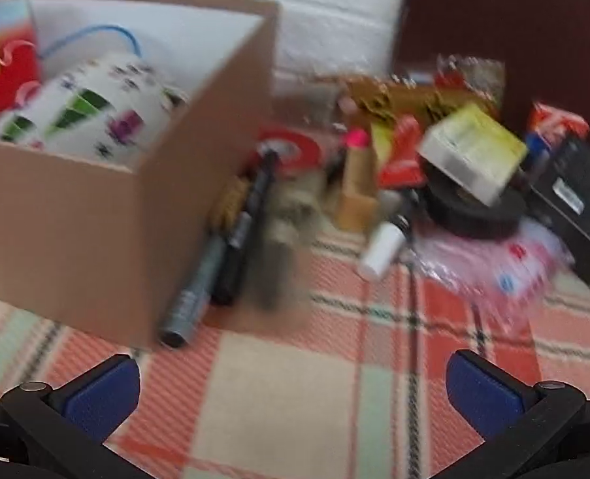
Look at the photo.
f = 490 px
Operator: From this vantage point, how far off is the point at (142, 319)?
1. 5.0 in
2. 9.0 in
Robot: 2.
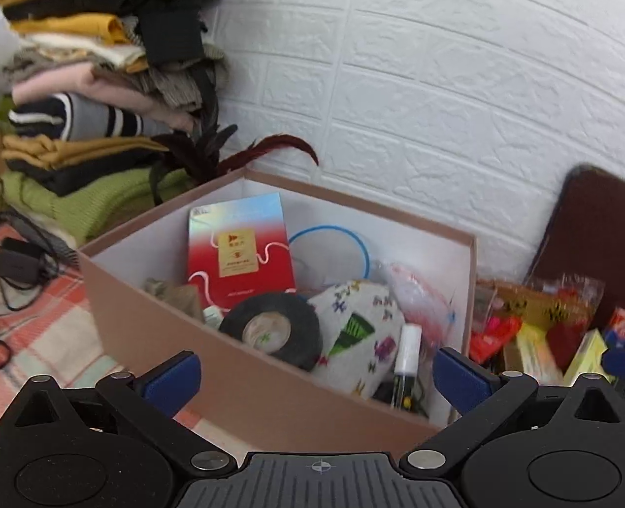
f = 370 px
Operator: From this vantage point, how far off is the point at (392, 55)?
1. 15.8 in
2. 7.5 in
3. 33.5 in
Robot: 1.
